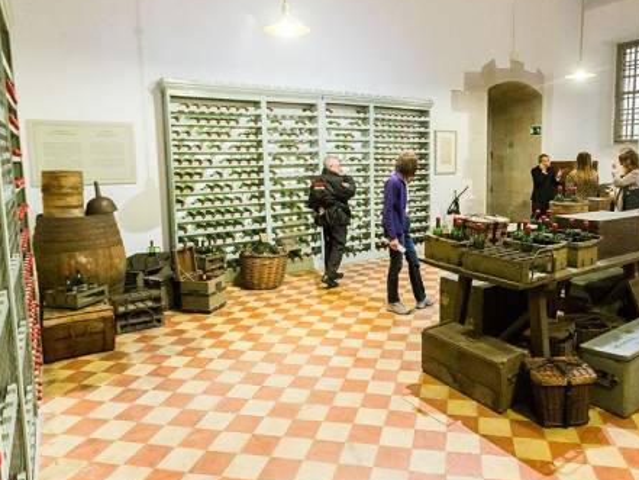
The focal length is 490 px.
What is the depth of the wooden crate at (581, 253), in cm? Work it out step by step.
Edges: (567, 254), (598, 254)
True size ~ 22.0 cm
Size in pixels = 598 - 567 = 31 px
Distance from the camera = focal length * true size / size in pixels = 490 * 22.0 / 31 = 347.7 cm
